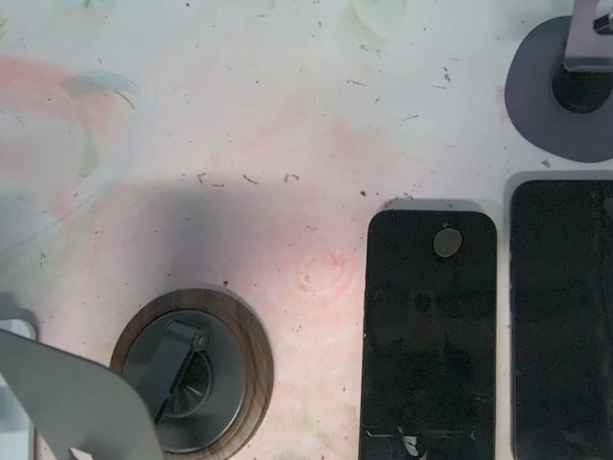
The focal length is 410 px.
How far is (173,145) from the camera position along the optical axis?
280mm

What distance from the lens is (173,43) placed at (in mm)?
293

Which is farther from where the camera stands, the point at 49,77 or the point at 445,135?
the point at 49,77

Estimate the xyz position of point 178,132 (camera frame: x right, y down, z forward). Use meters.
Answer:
(-0.077, -0.057, 0.280)

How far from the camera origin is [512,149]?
0.225 m

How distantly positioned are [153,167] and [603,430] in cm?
29.5

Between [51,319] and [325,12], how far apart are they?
0.806 ft

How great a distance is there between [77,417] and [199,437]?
6.9cm

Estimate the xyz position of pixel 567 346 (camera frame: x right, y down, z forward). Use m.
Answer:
(0.139, 0.058, 0.194)

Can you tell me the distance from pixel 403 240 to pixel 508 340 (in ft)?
0.256

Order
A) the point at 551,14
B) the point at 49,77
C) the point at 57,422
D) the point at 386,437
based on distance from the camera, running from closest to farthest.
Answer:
the point at 57,422
the point at 386,437
the point at 551,14
the point at 49,77

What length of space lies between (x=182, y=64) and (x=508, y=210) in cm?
22.4

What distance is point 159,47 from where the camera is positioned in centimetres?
29.5

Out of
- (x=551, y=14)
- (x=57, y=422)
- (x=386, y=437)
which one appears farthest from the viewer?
(x=551, y=14)

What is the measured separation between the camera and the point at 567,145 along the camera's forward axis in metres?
0.217

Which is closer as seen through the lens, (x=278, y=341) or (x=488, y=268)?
(x=488, y=268)

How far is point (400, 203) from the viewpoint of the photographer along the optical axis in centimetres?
23.7

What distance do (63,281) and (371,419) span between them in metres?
0.204

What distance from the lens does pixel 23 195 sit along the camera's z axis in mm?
299

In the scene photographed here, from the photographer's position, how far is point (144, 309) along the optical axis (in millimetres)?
257

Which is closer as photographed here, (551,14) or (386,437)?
(386,437)

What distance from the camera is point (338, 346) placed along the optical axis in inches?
9.11

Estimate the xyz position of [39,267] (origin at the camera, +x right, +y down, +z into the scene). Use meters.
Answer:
(-0.161, 0.023, 0.287)
